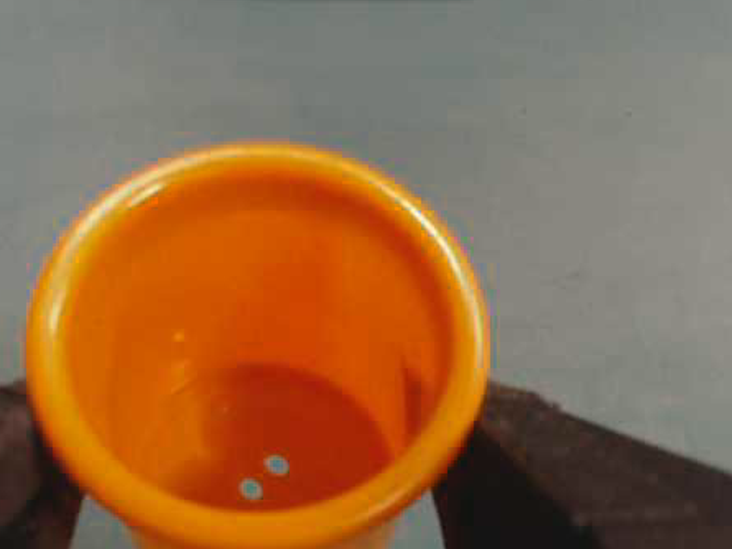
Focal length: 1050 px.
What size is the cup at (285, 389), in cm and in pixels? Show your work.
True span ≈ 5.2 cm
Endpoints: (68, 232), (425, 490)
Span in pixels = √((425 - 68)² + (490 - 232)²) = 440 px
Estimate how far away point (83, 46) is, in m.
0.215
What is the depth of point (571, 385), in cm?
18.7
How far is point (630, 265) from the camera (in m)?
0.195
